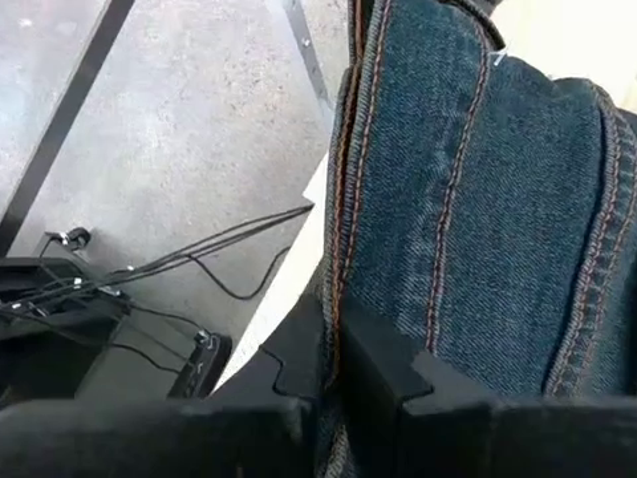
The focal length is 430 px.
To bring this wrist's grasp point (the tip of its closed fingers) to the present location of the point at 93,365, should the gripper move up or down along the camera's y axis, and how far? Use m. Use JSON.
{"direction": "down", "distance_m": 0.291}

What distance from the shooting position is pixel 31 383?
966 mm

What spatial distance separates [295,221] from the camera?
1.130m

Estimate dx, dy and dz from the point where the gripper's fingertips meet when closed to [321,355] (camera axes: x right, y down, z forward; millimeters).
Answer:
(-2, 0, -35)

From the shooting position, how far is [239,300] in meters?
1.136

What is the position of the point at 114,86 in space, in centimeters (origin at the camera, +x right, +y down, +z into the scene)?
(-60.5, -45.1, 123.4)

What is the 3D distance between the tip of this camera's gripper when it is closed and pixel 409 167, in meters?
0.047

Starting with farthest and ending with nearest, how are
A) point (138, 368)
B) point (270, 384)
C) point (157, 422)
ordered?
point (138, 368)
point (270, 384)
point (157, 422)

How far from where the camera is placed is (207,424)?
34 mm

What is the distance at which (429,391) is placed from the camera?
0.201 feet

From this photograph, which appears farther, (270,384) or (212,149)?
(212,149)

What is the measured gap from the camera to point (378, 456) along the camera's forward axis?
0.069 m

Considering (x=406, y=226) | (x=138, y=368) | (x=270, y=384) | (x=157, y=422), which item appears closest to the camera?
(x=157, y=422)

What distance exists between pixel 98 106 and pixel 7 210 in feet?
1.424

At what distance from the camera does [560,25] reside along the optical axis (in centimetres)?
30.4

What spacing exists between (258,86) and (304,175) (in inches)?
11.25

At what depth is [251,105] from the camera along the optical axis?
1.173 metres

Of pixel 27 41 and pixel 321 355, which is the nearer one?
pixel 321 355

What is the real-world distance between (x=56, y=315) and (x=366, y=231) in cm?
89.2

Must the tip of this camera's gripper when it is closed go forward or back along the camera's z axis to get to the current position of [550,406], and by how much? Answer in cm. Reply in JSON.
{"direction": "back", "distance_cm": 7.3}

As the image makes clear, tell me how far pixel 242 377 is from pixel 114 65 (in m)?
1.423

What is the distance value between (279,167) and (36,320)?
66.4 centimetres

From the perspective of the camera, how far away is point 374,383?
0.226ft

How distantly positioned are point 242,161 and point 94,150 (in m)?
0.461

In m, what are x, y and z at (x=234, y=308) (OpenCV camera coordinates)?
(-0.227, 0.186, 1.135)

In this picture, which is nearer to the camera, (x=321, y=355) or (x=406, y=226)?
(x=321, y=355)

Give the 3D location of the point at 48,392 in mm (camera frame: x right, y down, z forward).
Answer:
(-665, 378, 1003)
